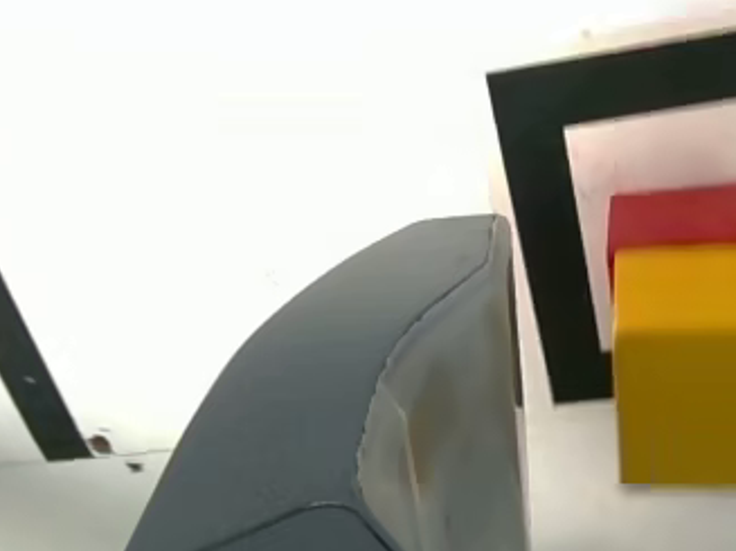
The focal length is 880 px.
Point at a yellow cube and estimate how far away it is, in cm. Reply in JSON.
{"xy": [714, 338], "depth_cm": 17.3}
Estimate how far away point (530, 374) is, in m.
0.277
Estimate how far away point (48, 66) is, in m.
0.250
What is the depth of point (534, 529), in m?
0.304
